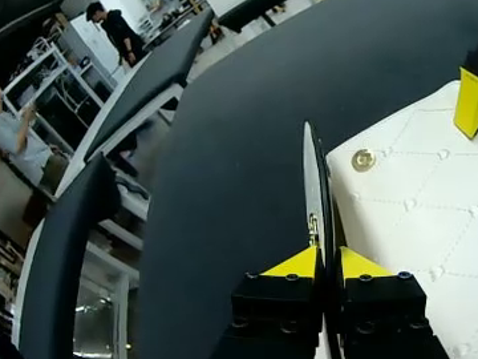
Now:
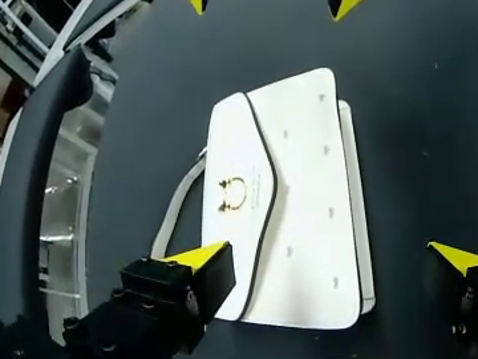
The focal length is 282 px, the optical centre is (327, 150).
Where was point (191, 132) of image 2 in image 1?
[274, 209]
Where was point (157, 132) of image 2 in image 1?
[222, 219]
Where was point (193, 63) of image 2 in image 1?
[252, 140]
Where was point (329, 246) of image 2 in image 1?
out of view
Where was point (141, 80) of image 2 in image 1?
[187, 170]
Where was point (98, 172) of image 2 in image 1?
[145, 276]
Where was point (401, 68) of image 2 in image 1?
out of view
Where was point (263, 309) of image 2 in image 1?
out of view
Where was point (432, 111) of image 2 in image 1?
out of view
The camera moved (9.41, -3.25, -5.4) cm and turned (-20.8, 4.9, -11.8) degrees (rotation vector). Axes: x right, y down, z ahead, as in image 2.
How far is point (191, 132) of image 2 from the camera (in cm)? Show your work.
Same point in image 1: (274, 209)
Lens distortion: too large to triangulate
Estimated depth ≈ 33.1 cm
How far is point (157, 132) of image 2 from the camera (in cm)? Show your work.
Same point in image 1: (222, 219)
Lens distortion: too large to triangulate
Estimated depth ≈ 35.0 cm
